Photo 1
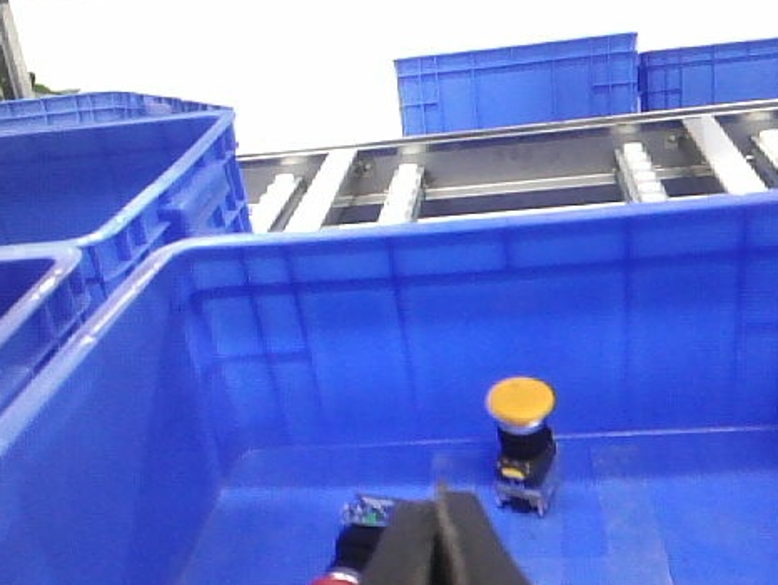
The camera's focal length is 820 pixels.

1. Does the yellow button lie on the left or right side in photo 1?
right
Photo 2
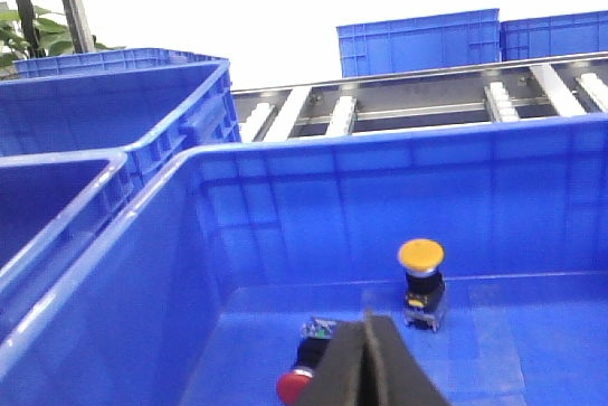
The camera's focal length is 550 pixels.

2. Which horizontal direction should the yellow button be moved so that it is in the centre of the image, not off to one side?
left
